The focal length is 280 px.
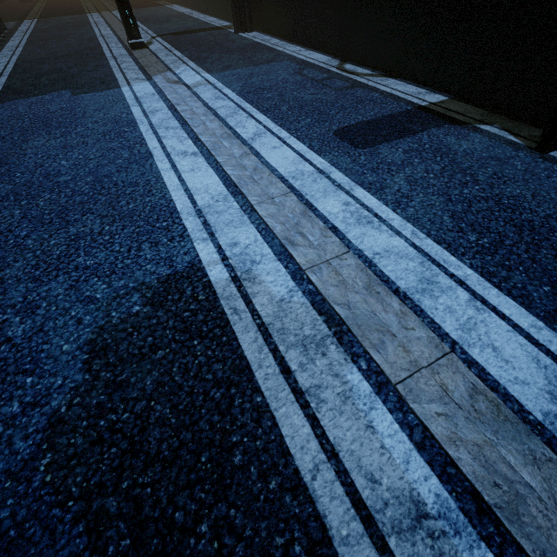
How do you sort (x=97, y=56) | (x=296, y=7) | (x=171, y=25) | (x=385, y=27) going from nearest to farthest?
(x=385, y=27) → (x=296, y=7) → (x=97, y=56) → (x=171, y=25)

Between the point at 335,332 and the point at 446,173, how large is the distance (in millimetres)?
2973

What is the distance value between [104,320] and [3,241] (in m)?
1.98

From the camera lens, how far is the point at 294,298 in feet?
8.30

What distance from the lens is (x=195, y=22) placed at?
13.7 m

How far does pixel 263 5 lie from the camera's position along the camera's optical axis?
1038cm

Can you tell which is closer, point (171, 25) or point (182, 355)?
point (182, 355)

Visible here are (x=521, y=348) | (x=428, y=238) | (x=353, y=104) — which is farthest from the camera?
(x=353, y=104)

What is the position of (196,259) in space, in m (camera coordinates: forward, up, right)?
(2.88, 0.19, -0.85)

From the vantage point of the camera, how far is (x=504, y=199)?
3332mm

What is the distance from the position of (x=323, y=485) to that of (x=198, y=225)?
271 cm

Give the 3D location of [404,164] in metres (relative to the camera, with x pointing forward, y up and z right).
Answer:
(3.96, 1.61, 1.79)

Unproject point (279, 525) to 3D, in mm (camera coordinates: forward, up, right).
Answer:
(1517, -1344, 7)

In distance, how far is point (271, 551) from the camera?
4.76ft

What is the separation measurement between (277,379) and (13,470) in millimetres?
1729

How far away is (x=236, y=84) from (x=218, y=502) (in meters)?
7.91

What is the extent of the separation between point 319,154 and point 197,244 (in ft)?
8.09

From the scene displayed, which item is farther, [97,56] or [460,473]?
[97,56]

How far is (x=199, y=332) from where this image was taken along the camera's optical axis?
2314 millimetres

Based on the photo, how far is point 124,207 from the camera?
3.55 m

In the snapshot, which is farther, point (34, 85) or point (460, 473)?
point (34, 85)

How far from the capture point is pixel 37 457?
1.77 metres

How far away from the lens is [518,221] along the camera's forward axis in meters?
3.06
